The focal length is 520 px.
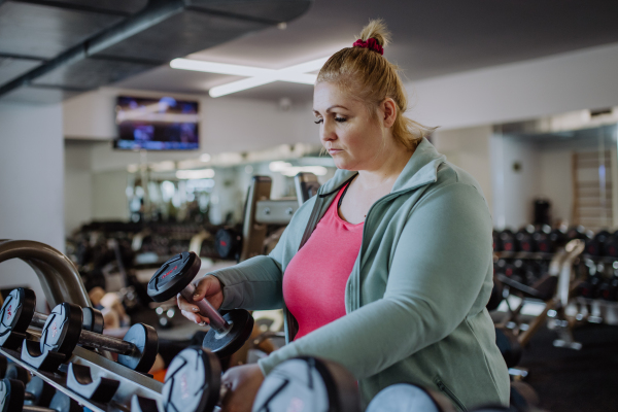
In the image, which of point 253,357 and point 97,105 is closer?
point 253,357

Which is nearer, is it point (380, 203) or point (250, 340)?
point (380, 203)

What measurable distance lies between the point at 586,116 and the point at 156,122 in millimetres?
5260

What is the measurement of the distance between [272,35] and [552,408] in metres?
3.82

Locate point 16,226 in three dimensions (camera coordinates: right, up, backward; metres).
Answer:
(-2.81, -0.19, -5.06)

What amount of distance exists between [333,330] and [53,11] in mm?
2538

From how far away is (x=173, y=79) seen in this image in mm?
6547

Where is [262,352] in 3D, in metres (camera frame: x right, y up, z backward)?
(-0.23, -0.73, -2.63)

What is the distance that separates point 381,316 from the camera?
76 cm

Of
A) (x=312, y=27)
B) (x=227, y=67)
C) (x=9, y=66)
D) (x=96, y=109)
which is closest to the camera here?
(x=9, y=66)

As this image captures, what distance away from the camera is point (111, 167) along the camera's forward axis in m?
7.98

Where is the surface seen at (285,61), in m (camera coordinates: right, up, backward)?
(-0.26, 1.64, -5.95)

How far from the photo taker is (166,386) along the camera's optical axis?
2.39 feet

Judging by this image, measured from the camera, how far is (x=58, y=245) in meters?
5.24

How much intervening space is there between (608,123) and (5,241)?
5.89m

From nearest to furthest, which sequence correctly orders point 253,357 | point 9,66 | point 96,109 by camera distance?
point 253,357
point 9,66
point 96,109

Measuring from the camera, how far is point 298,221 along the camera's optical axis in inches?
51.4

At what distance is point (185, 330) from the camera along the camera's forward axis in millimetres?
4672

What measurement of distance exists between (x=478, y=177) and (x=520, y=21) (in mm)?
2421

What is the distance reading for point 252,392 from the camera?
28.2 inches

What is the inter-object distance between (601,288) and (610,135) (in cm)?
174

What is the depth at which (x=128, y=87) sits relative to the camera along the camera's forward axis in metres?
6.88

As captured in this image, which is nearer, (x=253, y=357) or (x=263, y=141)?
(x=253, y=357)
